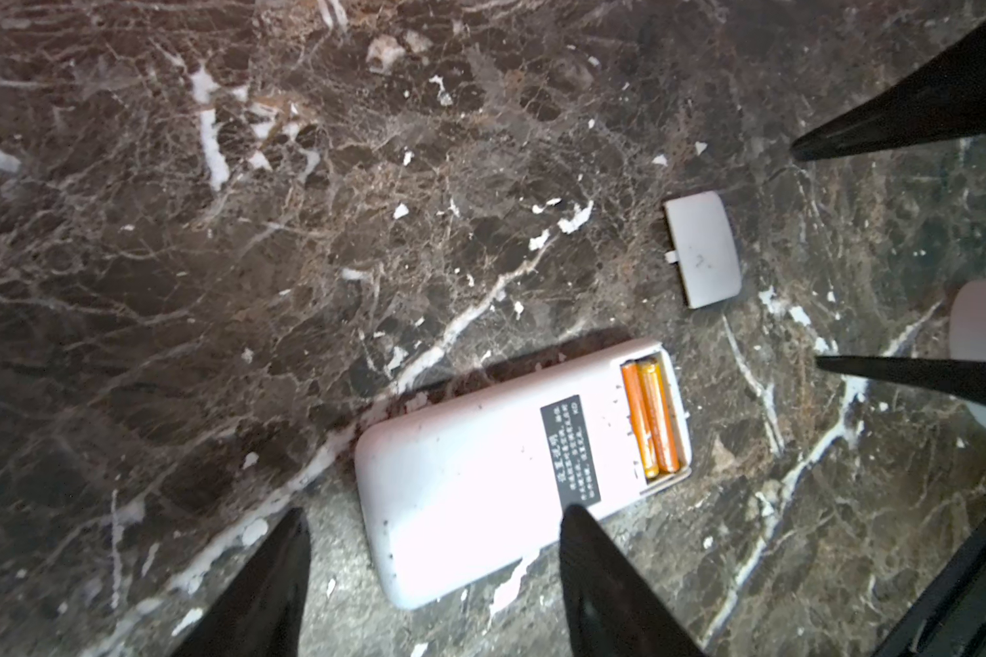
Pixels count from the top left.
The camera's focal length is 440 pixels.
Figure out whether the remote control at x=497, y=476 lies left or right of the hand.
Right for the remote control at x=497, y=476.
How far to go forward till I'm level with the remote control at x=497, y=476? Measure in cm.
4.4 centimetres from the fingertips.
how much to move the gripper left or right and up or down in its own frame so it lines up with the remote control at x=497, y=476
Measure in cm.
Shift 2.4 centimetres right and 3.6 centimetres down.
